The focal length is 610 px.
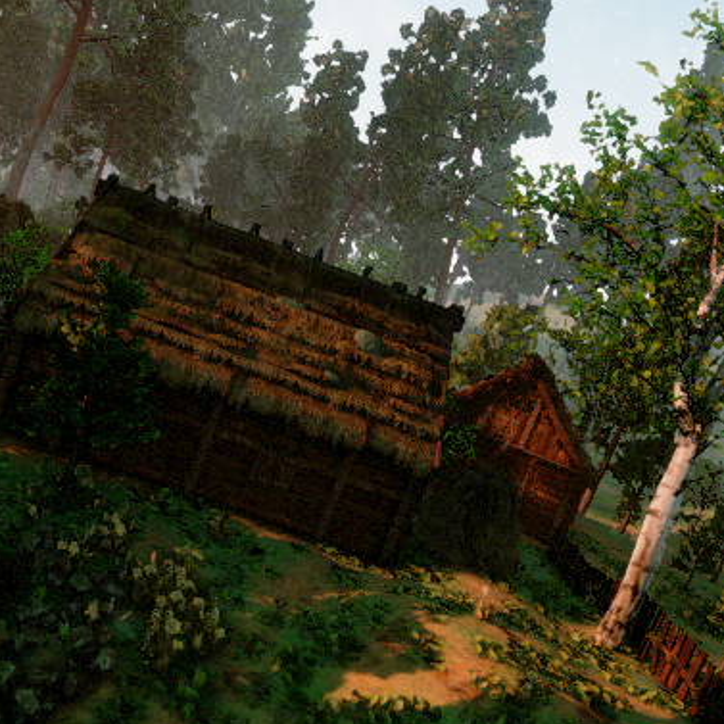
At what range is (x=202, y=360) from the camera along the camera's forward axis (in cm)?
1680

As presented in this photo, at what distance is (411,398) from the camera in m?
18.5

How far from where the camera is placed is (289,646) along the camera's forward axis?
1224 centimetres

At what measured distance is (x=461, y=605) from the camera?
1440 cm

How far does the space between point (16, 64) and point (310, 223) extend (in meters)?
37.0

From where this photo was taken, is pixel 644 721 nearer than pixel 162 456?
Yes

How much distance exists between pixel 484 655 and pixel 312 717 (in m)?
3.82

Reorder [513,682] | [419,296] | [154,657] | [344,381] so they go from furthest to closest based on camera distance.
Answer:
[419,296] → [344,381] → [513,682] → [154,657]

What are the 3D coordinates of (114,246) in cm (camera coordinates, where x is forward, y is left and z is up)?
(1810, 757, 348)

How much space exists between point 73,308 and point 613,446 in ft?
145

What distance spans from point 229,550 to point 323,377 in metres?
5.47

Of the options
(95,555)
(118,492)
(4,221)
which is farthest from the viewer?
(4,221)

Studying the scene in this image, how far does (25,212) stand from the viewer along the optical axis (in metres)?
31.5

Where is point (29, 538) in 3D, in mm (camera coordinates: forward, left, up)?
(12999, 7578, -4019)

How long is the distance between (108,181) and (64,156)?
49.0m

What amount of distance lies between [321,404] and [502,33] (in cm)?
7668

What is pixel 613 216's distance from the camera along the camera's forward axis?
64.1 ft

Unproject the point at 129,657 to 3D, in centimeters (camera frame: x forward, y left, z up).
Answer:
(1070, 433, -550)

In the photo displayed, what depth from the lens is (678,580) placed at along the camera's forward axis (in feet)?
108

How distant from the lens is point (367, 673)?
37.7 feet

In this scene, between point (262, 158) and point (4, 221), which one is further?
point (262, 158)

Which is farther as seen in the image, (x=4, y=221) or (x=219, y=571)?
(x=4, y=221)

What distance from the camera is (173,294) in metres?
17.8
